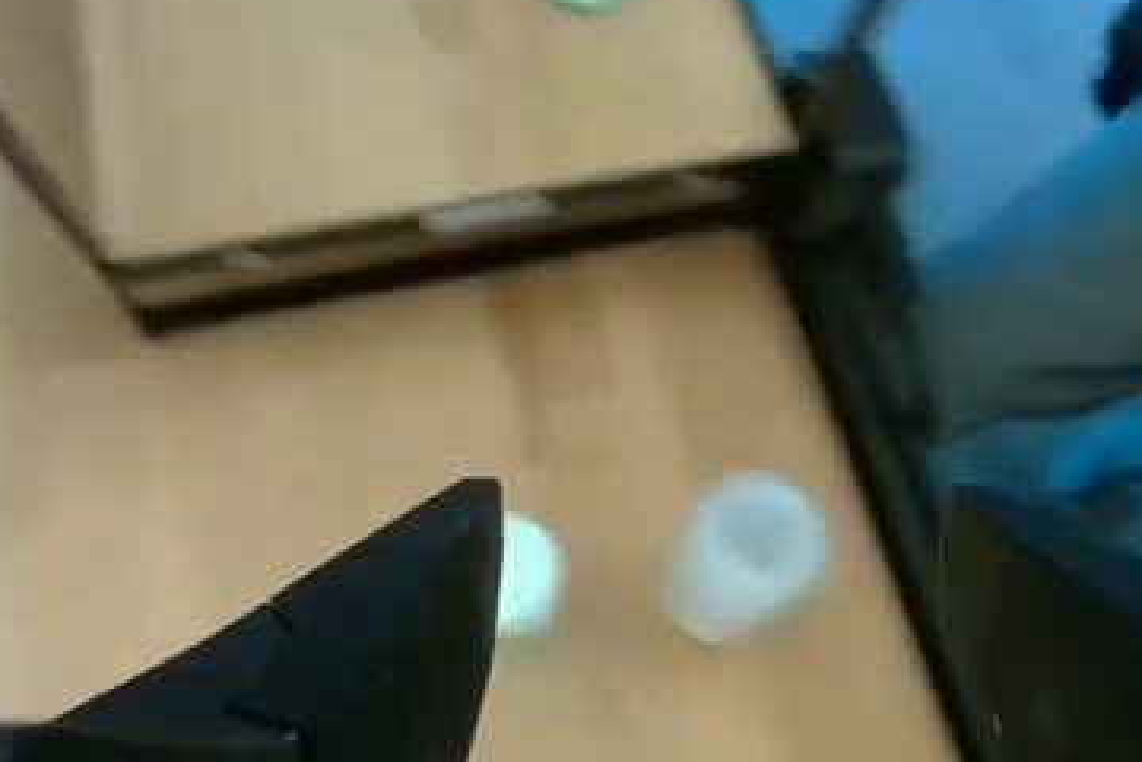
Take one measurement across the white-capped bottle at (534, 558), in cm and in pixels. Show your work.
Actual size ≈ 2.7 cm
Endpoints: (528, 632), (538, 518)
Size in the image = sqrt((538 - 528)^2 + (632 - 518)^2) = 114 px
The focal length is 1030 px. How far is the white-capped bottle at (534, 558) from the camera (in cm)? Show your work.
Distance from the camera = focal length * actual size / size in the image = 1030 * 2.7 / 114 = 24.4 cm
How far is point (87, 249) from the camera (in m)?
0.261
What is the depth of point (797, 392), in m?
0.334
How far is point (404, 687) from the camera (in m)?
0.075
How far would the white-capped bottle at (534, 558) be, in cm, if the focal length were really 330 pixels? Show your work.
Distance from the camera = focal length * actual size / size in the image = 330 * 2.7 / 114 = 7.8 cm
